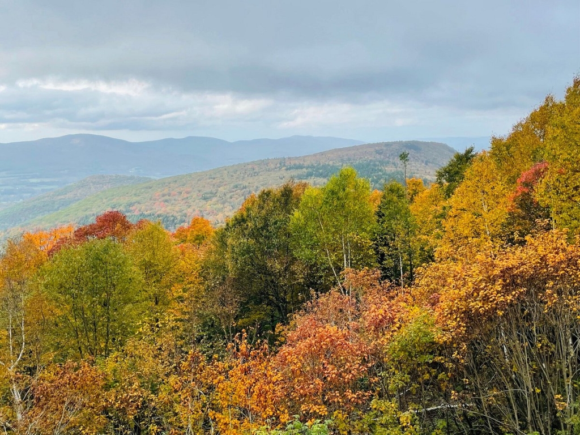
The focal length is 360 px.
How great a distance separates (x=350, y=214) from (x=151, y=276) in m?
19.6

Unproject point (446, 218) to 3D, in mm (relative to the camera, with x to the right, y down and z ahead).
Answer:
(14366, 130, 33219)

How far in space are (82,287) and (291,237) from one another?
1678 cm

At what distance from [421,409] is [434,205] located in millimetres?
34812

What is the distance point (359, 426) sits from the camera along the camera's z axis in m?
11.4

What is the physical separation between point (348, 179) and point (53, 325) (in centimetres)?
2488

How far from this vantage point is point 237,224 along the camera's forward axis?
119ft

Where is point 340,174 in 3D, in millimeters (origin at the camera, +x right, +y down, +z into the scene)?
(4242, -3619, 30531)

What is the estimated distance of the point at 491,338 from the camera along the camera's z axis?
10.9 metres

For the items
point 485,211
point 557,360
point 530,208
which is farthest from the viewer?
point 530,208

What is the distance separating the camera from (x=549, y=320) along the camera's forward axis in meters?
10.5

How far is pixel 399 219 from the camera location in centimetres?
3569

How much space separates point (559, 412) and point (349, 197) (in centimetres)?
2191

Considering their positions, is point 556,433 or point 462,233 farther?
point 462,233

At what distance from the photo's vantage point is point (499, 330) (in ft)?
35.9

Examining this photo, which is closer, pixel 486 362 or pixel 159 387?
pixel 486 362

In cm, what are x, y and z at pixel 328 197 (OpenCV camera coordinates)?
(325, -166, 3069)

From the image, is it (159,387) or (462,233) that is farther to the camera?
(462,233)

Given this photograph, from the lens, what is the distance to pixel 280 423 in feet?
38.3

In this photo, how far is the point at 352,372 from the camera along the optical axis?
11.1m

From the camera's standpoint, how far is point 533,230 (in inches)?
637

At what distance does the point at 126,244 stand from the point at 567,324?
43.7 meters

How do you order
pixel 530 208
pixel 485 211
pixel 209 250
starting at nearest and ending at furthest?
pixel 485 211 → pixel 530 208 → pixel 209 250
